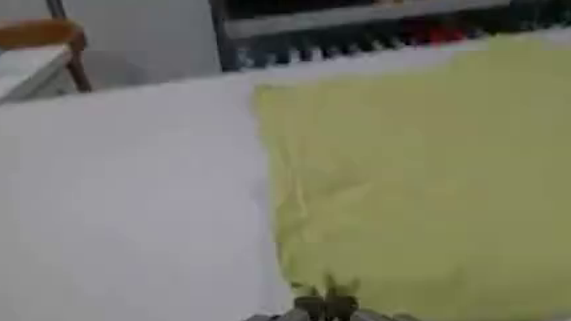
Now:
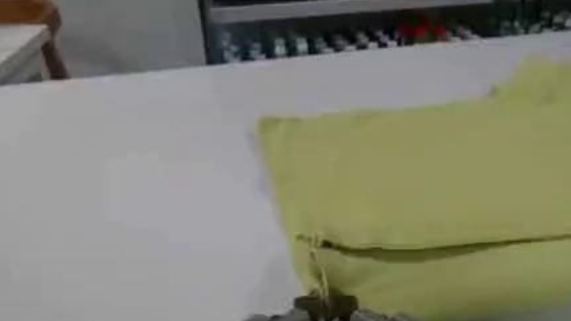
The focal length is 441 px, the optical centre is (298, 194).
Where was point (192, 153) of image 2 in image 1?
[189, 157]
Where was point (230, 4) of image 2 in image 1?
[244, 19]
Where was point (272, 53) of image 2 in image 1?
[286, 62]
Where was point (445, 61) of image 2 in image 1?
[446, 62]
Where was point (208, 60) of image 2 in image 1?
[223, 72]
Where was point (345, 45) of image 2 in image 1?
[359, 54]
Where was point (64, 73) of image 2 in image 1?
[89, 92]
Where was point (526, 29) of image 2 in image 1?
[544, 29]
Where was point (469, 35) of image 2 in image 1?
[484, 34]
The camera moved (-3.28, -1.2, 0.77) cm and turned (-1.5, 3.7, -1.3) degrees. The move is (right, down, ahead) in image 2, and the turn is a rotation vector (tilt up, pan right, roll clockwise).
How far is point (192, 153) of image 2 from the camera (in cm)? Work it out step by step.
Same point in image 1: (189, 157)
Lens distortion: small
Without the rotation = (189, 157) rotated by (1.5, -3.7, 1.3) degrees = (159, 142)
Shift in x = 159 - 192 = -33 px
Pixels from centre = 159 - 298 = -139 px
Depth = (focal length * move right - pixels from centre * move ahead) / shift = (441 * (-3.28) - (-139) * 0.77) / (-33) = (-1446.48 - (-107.03)) / (-33) = -1339.45 / (-33) = 40.6 cm
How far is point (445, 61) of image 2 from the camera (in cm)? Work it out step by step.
Same point in image 1: (446, 62)
Lens distortion: small
Without the rotation = (446, 62) rotated by (1.5, -3.7, 1.3) degrees = (419, 55)
Shift in x = 419 - 445 = -26 px
Pixels from centre = 419 - 298 = 121 px
Depth = (focal length * move right - pixels from centre * move ahead) / shift = (441 * (-3.28) - 121 * 0.77) / (-26) = (-1446.48 - 93.17) / (-26) = -1539.65 / (-26) = 59.2 cm
